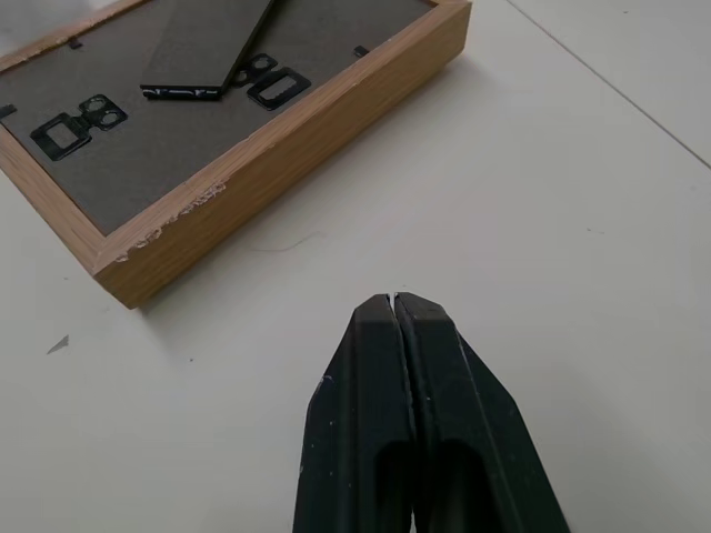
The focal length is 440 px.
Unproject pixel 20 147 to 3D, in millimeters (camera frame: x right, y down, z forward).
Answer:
(-111, -40, 146)

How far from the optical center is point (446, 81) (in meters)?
0.186

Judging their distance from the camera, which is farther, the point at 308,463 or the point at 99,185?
the point at 99,185

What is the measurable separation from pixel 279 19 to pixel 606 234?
0.148 meters

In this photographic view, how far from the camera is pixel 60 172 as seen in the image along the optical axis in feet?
0.460

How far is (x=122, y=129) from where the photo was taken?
0.488 ft

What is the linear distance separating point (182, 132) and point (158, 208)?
0.104ft

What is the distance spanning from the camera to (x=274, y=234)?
0.152 meters

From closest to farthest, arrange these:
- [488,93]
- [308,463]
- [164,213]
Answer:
[308,463] → [164,213] → [488,93]

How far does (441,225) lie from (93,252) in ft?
0.355

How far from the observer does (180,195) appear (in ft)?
0.435

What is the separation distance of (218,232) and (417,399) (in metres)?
0.102

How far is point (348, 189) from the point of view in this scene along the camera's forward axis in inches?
6.32

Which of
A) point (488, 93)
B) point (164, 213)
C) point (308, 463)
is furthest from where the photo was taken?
point (488, 93)

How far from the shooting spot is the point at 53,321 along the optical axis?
0.139 m

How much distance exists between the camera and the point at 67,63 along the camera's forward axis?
169mm

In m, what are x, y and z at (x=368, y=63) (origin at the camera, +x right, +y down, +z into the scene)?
(0.007, -0.074, 0.160)

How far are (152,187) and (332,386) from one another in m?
0.099

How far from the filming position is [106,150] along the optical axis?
5.68 inches

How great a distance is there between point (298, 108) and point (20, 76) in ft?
0.363

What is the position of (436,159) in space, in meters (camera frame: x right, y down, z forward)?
(0.033, -0.040, 0.166)

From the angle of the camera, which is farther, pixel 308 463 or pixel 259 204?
pixel 259 204
